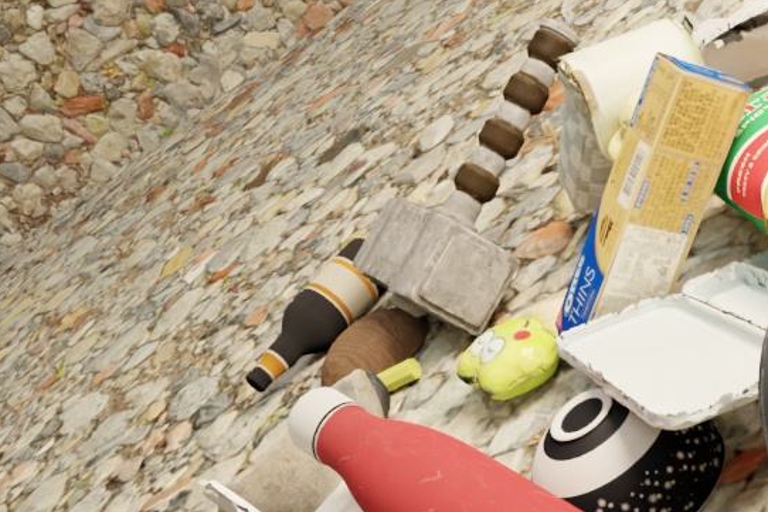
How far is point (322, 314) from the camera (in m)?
1.236
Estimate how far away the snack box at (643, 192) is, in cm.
87.4
